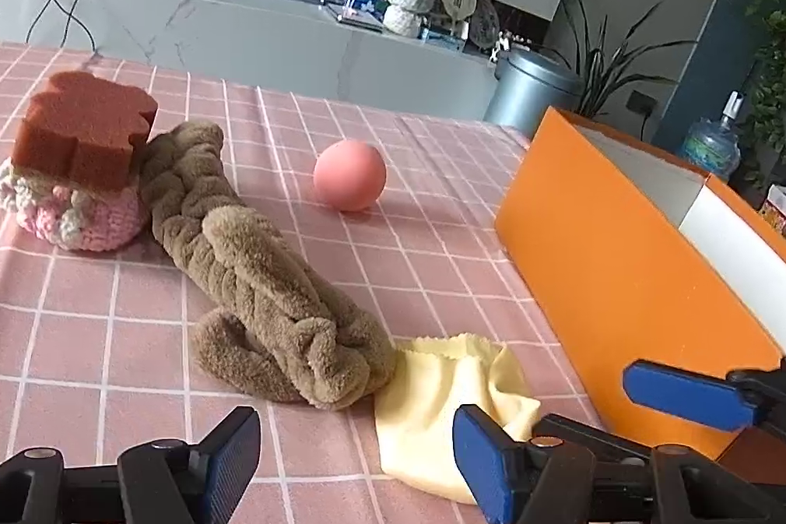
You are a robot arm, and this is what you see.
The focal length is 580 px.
Prompt: Trimming the picture from its right side, which would disappear sooner: the brown sponge or the pink smooth ball?
Response: the pink smooth ball

Prompt: After rotating this photo by 360 degrees, is the pink smooth ball to the left or right of the brown sponge?
Response: right

Prompt: If someone denied that the brown sponge is farther from the camera than the pink smooth ball, would they be right or wrong?
Response: right

Prompt: Relative to the brown sponge, does the pink smooth ball belong to the foreground or the background of the shot?
Response: the background

